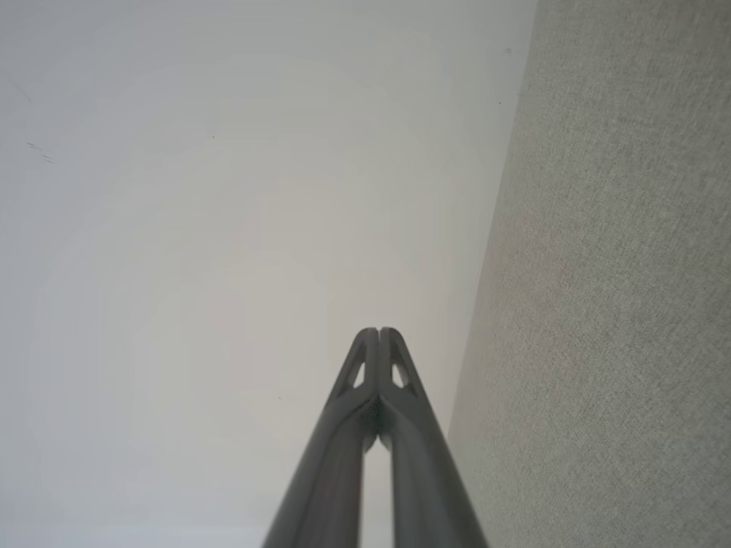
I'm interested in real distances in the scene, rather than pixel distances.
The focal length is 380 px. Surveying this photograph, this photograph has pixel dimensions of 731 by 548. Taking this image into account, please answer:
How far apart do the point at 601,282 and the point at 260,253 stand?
51.4cm

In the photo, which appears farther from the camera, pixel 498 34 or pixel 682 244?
pixel 498 34

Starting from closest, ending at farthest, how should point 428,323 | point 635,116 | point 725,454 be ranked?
point 725,454 < point 635,116 < point 428,323

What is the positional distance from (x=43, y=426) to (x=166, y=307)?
1.400 feet

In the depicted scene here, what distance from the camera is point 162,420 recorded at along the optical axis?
0.767 metres

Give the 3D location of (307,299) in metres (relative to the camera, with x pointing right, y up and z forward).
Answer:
(-0.101, -0.045, 0.657)

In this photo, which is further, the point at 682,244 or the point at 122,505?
the point at 122,505

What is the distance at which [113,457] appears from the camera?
81.1 cm

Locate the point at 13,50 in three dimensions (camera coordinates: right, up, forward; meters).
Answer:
(-0.449, 0.285, 0.460)

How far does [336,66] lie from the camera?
19.72 inches

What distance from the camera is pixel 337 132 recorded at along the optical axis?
21.11 inches

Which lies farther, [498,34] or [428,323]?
[428,323]

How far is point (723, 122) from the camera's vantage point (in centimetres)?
12.7

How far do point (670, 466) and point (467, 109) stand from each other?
49.4 cm

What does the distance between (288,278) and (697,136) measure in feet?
1.850

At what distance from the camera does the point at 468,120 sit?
53.6 centimetres

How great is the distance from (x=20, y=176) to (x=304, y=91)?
432mm

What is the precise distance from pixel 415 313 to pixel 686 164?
545 mm

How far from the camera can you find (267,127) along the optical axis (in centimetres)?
52.9

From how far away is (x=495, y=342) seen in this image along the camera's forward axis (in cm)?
34.8

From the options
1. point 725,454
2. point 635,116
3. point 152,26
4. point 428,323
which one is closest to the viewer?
point 725,454

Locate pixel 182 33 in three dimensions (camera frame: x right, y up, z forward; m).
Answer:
(-0.232, 0.304, 0.468)

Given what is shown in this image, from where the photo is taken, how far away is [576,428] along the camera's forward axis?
8.47 inches
